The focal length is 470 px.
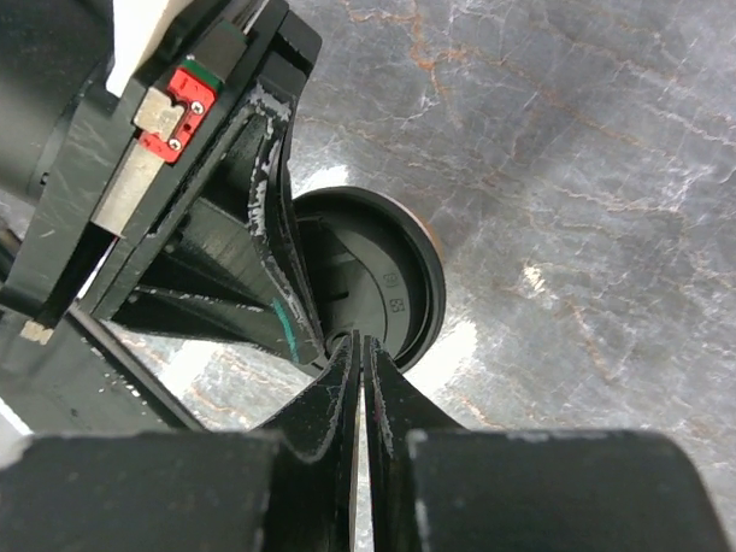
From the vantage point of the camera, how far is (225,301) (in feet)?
0.516

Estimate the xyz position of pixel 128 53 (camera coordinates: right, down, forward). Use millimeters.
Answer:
(-42, -39, 83)

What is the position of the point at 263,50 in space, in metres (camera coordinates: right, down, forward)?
(-0.023, -0.049, 0.103)

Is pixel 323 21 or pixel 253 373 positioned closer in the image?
pixel 323 21

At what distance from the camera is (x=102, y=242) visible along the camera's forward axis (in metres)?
0.132

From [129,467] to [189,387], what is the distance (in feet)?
1.161

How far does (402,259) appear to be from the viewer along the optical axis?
0.184 metres

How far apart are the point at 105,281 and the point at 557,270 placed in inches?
8.94

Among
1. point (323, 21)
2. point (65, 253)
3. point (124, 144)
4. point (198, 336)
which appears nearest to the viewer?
point (124, 144)

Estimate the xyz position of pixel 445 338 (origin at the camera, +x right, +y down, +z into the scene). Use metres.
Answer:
(0.048, 0.039, 0.294)

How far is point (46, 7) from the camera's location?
101 millimetres

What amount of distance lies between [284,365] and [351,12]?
0.228 metres

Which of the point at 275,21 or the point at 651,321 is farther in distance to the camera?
the point at 651,321

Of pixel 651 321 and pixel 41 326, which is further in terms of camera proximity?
pixel 651 321

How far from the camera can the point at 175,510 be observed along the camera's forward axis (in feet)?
0.100

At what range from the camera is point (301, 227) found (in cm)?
18.3

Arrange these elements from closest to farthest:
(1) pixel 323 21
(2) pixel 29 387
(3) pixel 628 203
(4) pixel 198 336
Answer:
1. (4) pixel 198 336
2. (3) pixel 628 203
3. (1) pixel 323 21
4. (2) pixel 29 387

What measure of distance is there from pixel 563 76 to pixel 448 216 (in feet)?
0.310

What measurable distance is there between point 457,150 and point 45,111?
0.691 feet

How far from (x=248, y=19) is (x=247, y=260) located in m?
0.067

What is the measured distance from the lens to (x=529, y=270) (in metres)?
0.272

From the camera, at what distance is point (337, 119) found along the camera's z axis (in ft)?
0.935

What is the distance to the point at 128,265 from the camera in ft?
0.422
